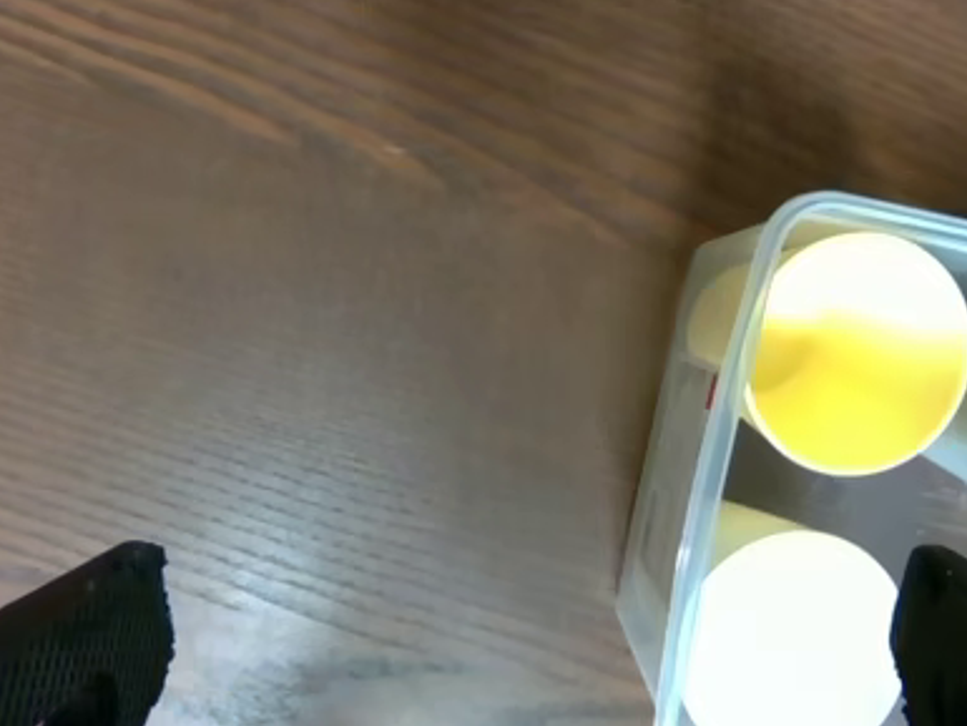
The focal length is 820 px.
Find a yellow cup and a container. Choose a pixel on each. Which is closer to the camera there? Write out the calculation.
Yellow cup: pixel (862, 345), depth: about 30.2 cm
Container: pixel (907, 508), depth: about 35.3 cm
Depths: 30.2 < 35.3
Closer to the camera: yellow cup
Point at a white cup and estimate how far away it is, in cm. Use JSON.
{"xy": [792, 687], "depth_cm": 25.2}
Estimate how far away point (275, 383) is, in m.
0.316
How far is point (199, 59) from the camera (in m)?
0.309
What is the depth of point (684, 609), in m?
0.239
